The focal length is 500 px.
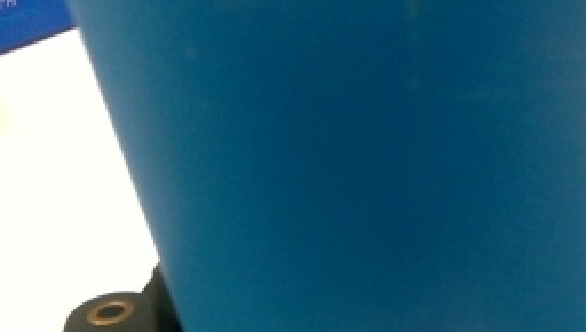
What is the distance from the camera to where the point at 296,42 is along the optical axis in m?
0.04

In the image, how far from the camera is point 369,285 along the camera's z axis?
52 mm

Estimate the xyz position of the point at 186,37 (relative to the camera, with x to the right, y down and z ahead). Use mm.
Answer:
(-9, -11, 45)

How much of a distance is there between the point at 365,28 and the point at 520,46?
13 mm

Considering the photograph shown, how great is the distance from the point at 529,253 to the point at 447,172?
0.045 feet

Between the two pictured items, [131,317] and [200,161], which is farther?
[131,317]

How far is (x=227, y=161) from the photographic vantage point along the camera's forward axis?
0.05 meters

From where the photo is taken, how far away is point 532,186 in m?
0.04

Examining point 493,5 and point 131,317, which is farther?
point 131,317

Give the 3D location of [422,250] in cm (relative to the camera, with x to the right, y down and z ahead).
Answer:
(1.3, 0.9, 4.9)

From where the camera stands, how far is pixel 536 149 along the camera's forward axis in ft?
0.14

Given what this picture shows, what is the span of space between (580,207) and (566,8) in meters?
0.02

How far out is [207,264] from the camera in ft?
0.20

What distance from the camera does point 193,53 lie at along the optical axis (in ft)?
0.15

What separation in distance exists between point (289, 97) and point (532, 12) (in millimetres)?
21

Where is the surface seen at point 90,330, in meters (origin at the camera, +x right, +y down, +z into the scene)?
(-0.029, 0.024, 0.073)

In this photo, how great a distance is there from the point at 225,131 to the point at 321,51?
13 mm

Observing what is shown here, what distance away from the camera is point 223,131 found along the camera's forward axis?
0.05m

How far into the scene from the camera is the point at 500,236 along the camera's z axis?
0.05m
